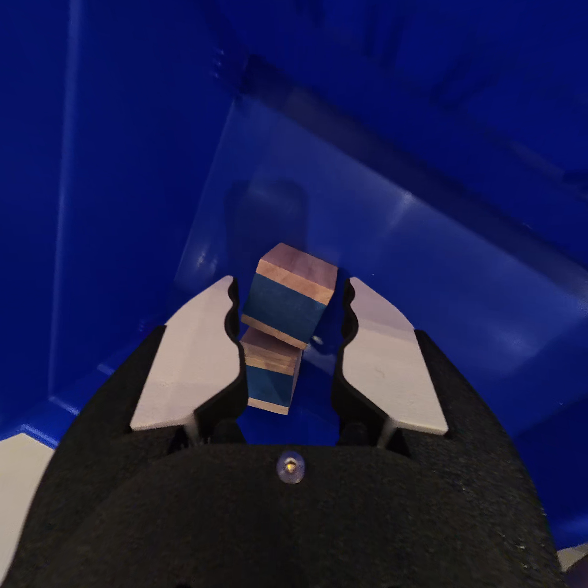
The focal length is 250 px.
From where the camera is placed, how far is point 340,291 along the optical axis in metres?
0.156

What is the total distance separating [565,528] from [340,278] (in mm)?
180

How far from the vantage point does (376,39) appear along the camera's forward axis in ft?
0.215

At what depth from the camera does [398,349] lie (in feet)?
0.273

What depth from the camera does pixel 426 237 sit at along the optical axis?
0.438 ft

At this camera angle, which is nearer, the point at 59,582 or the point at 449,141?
the point at 59,582

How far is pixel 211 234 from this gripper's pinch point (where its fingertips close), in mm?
62

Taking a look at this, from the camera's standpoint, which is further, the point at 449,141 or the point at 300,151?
the point at 300,151

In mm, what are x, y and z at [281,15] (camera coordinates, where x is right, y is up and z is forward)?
(-4, 88, 78)

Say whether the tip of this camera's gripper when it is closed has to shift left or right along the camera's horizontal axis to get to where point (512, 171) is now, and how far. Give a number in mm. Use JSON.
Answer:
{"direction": "right", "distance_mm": 76}

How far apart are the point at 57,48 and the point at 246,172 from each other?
0.085 metres

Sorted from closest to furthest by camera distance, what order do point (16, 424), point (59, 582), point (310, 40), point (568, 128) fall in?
point (59, 582)
point (568, 128)
point (310, 40)
point (16, 424)

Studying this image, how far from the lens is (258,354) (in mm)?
145

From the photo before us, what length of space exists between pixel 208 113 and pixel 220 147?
0.020m

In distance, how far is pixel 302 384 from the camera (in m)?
0.192

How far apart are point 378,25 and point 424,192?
0.264 ft

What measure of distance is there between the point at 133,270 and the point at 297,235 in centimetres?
9.4

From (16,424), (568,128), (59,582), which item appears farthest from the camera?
(16,424)

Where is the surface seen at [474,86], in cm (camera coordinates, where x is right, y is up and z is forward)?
(4.5, 5.2, 6.1)

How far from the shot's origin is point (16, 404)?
115 millimetres

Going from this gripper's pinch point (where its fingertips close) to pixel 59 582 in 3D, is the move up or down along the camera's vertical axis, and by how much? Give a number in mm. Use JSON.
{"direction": "down", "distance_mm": 50}

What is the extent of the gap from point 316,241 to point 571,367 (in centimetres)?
16.6

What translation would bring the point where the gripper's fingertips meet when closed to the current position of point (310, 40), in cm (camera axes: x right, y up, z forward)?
(0.6, 7.6, -6.3)

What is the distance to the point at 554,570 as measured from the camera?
4.1cm

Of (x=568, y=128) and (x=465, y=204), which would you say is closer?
(x=568, y=128)

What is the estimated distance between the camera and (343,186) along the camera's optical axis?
13.3 cm

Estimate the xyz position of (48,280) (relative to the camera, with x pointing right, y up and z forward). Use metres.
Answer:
(-0.095, 0.005, 0.095)
